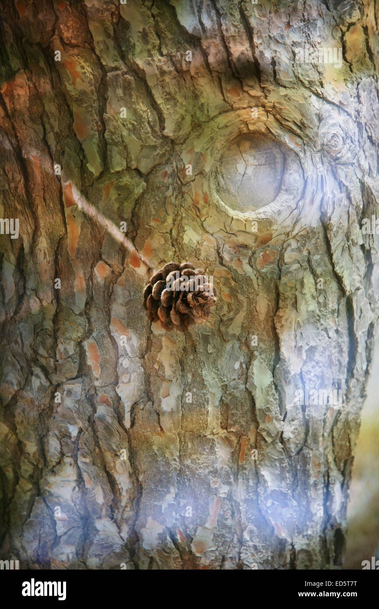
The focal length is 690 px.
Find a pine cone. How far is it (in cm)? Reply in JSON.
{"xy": [179, 296], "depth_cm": 51.7}
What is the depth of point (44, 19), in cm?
51.0
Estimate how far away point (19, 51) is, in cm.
51.9
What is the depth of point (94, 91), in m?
0.52
